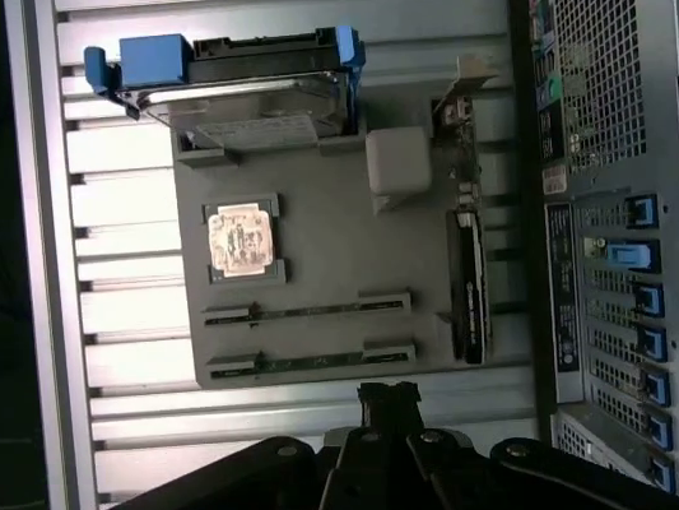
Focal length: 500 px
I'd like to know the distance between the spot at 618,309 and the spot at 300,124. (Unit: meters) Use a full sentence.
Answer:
The vector from the spot at 618,309 to the spot at 300,124 has a length of 0.220 meters.
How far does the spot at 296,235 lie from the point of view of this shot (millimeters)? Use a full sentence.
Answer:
Looking through the camera, the spot at 296,235 is about 361 millimeters away.
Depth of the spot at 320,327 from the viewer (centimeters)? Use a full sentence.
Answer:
Measured from the camera, the spot at 320,327 is 36.3 centimeters away.
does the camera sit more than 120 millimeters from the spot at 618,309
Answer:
Yes
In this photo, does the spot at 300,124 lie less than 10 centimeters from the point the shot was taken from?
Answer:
No
